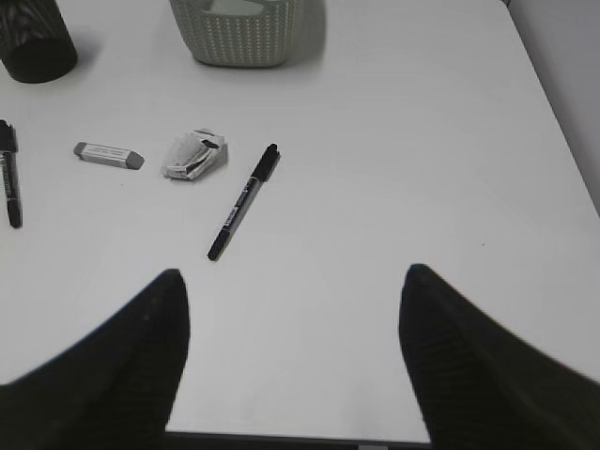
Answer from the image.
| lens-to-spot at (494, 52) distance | 22.2 inches |
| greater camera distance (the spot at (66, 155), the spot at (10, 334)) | the spot at (66, 155) |
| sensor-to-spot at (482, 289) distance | 15.0 inches |
